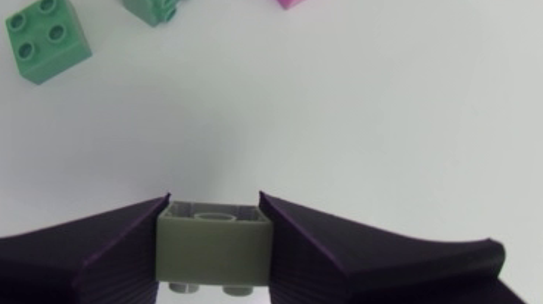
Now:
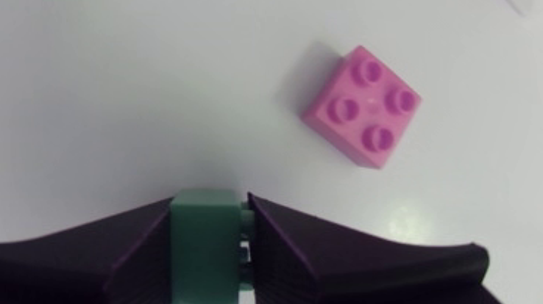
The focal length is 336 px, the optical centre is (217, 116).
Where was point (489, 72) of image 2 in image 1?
[418, 5]
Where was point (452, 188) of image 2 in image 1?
[366, 66]
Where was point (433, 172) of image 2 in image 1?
[349, 43]
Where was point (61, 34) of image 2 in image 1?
out of view
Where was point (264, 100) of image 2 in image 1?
out of view
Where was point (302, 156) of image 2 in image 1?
out of view
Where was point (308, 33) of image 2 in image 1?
out of view
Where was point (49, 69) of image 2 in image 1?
out of view
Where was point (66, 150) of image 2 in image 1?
out of view
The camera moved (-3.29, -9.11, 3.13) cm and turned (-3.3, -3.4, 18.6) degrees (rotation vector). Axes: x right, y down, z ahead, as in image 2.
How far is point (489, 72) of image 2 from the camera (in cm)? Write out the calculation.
Match in image 1: (418, 5)
Lens distortion: too large to triangulate
Depth by eye: about 12.4 cm
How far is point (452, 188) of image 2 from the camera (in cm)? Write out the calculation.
Match in image 1: (366, 66)
Lens distortion: too large to triangulate
Depth by eye: about 12.0 cm
